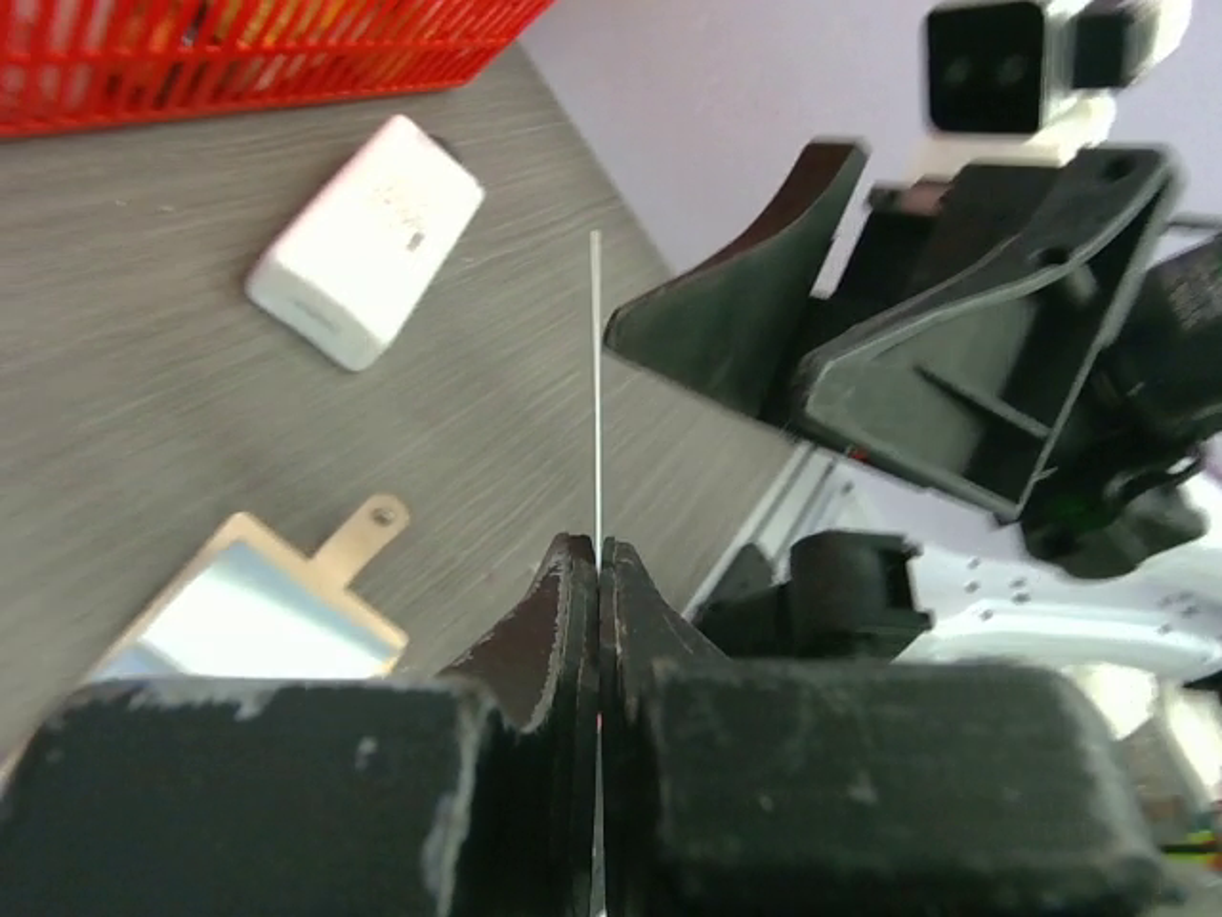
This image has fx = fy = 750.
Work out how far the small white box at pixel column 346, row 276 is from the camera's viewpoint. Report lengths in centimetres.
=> 38.8
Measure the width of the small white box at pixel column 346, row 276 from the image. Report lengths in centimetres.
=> 7.2
